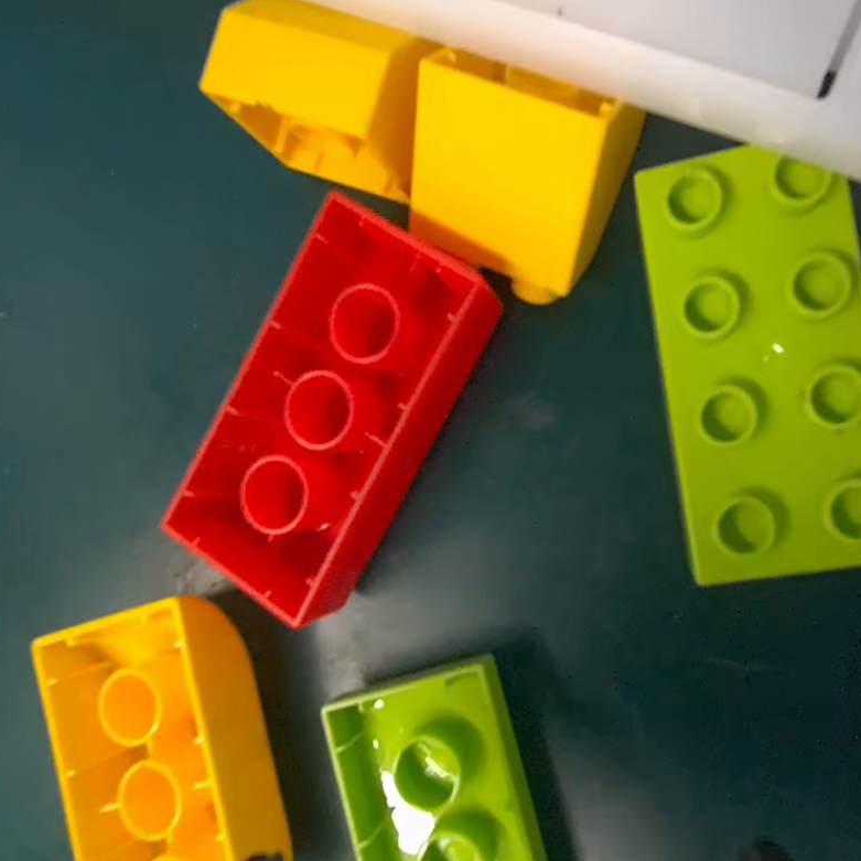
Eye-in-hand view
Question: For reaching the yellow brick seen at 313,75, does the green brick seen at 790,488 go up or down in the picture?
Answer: Up

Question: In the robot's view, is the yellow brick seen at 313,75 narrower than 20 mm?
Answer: No

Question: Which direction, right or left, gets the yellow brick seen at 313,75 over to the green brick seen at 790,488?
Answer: Right

